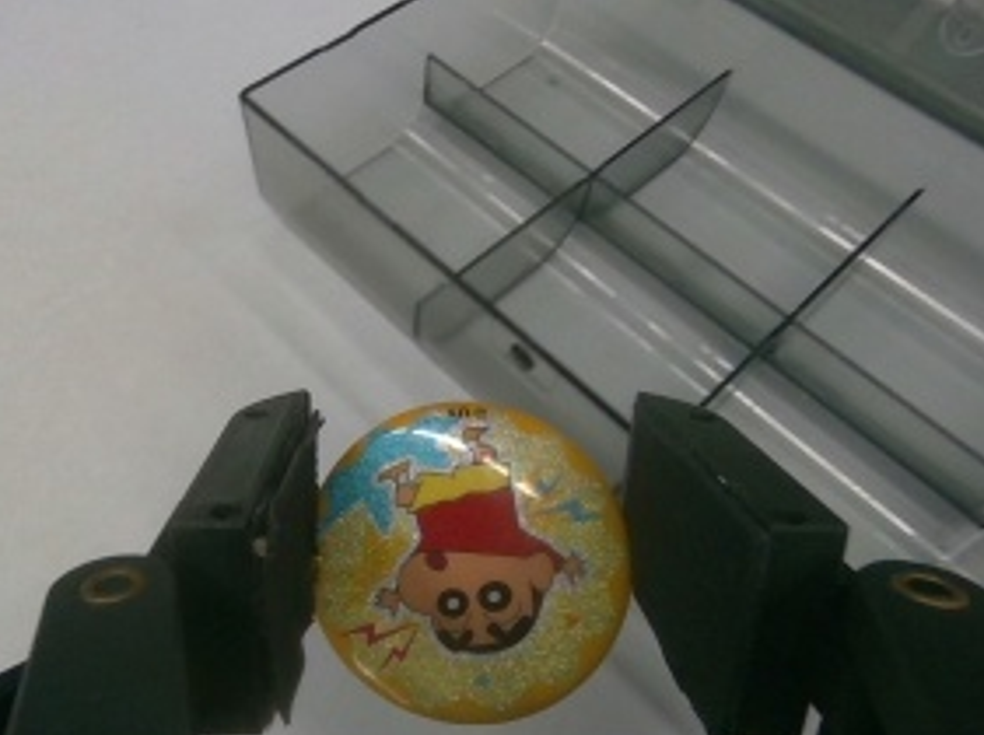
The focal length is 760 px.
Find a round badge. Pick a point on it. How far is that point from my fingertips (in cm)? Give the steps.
Where the fingertips would meet: pixel (454, 460), depth ≈ 11.2 cm
Round badge: pixel (470, 589), depth ≈ 8.4 cm
Forward = object depth - fingertip depth = 8.4 - 11.2 = -2.8 cm
Right of the fingertips ≈ 0.0 cm
Down from the fingertips ≈ 1.3 cm
Straight-line distance = √(forward² + right² + down²) = √((-2.8)² + 0.0² + 1.3²) = 3.1 cm
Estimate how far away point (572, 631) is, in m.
0.083
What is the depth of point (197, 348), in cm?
19.5
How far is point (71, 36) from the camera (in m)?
0.249
